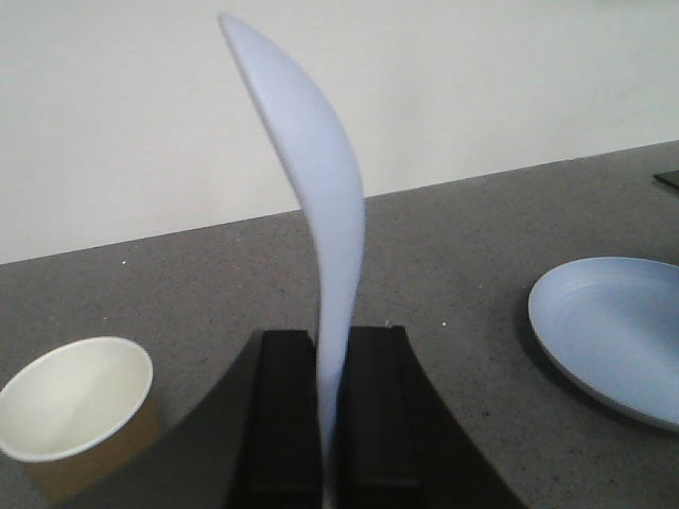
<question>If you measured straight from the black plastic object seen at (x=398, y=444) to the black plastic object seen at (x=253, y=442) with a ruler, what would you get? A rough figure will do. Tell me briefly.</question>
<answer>Roughly 0.02 m in a straight line.</answer>
